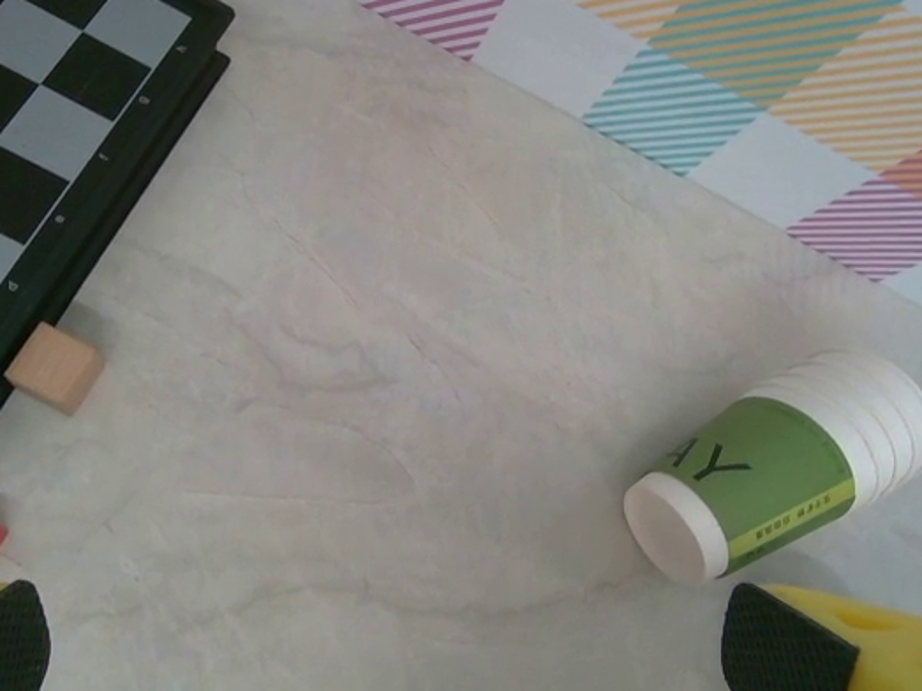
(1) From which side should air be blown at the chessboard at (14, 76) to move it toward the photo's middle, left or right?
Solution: Left.
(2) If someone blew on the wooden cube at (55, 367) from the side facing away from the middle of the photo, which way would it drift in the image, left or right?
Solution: Right.
